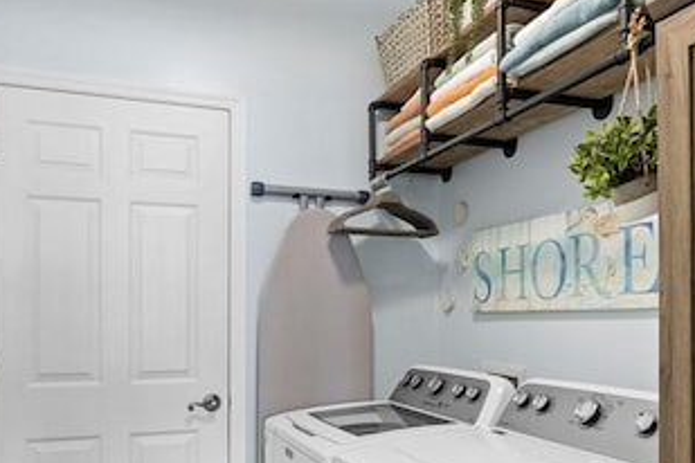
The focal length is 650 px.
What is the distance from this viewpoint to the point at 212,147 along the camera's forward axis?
8.67ft

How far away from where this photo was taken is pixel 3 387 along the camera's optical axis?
2.27 metres

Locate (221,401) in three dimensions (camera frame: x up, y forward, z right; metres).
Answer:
(-0.68, 2.51, -0.50)

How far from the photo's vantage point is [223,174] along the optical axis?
2640 mm

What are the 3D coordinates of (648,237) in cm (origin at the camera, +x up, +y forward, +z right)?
(-2, 174, 81)

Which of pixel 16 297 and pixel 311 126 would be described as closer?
pixel 16 297

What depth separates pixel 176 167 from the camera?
2585mm

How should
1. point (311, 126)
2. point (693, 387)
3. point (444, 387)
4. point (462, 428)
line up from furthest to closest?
point (311, 126) > point (444, 387) > point (462, 428) > point (693, 387)

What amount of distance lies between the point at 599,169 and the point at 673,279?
0.32 m

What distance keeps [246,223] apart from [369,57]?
928 mm

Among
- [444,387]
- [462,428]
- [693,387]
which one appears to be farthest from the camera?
[444,387]

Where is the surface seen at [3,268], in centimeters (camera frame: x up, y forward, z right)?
(-15, 233, -121)

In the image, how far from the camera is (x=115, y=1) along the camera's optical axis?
2.60m

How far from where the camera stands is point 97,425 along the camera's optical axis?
235cm

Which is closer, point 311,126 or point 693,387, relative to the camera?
point 693,387

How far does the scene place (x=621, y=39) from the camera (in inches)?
59.0

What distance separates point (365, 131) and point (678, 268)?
1.95m

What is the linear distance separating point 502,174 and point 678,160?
1343mm

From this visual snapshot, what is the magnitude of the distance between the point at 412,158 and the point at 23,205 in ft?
4.68

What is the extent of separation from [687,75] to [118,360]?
2.07 m

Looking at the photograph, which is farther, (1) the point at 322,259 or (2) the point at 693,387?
(1) the point at 322,259

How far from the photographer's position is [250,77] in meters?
2.74

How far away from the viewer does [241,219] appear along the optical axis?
262cm
